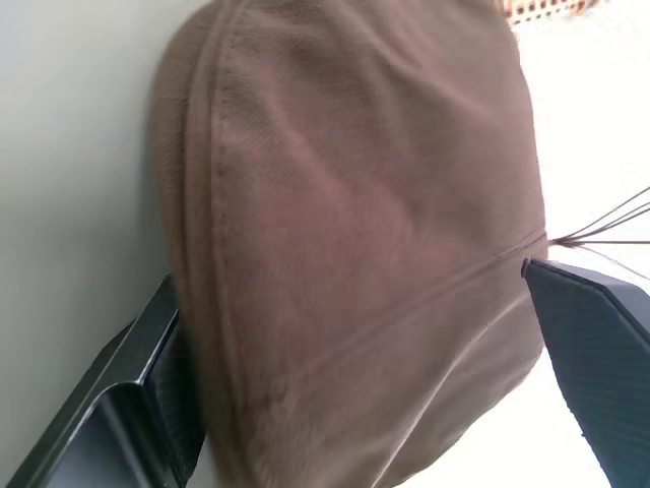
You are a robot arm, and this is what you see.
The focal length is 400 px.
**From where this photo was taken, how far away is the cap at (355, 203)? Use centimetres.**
Approximately 9.3cm

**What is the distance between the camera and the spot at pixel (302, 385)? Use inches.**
Approximately 2.9in

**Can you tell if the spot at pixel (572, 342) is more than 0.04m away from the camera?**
Yes

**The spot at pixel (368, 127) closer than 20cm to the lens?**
Yes

